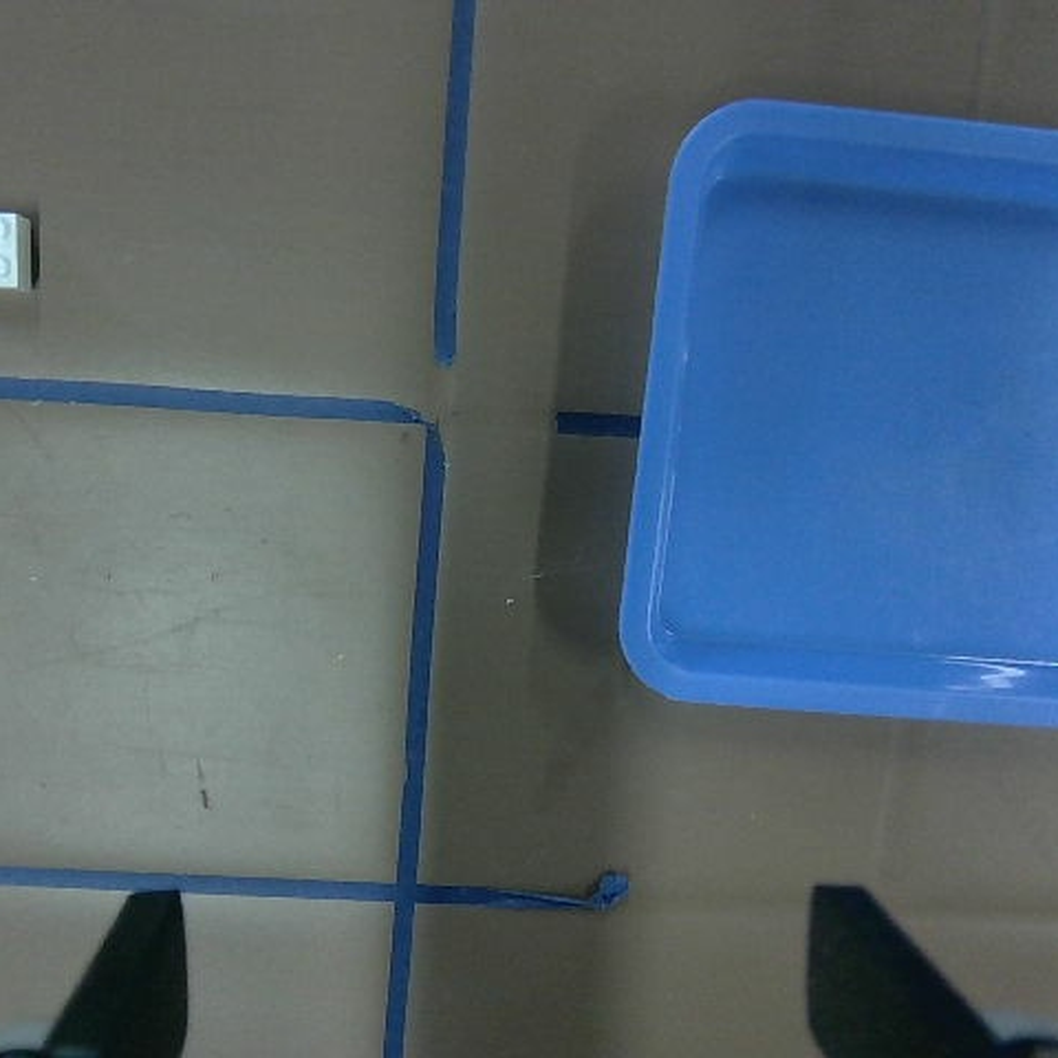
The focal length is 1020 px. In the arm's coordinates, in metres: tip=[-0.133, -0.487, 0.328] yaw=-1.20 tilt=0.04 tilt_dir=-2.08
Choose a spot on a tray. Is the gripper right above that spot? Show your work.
Tray: at (880, 497)
Spot straight below the gripper: (428, 555)
Gap right in the picture: about 0.216 m
Gap up in the picture: about 0.026 m
Picture right, in the arm's axes = (cos(yaw), sin(yaw)) = (cos(-1.20), sin(-1.20)) = (0.362, -0.932)
Picture up, in the arm's axes = (-sin(yaw), cos(yaw)) = (0.932, 0.362)
Move = gap right * picture right + gap up * picture up = 0.216 * (0.362, -0.932) + 0.026 * (0.932, 0.362) = (0.102, -0.192) m
Goal = tip + move = (-0.133, -0.487) + (0.102, -0.192) = (-0.031, -0.679) m
Length of the move = sqrt(0.102^2 + (-0.192)^2) = 0.217 m
Lined up (within 0.02 m)? 0.217 >= 0.02, so no
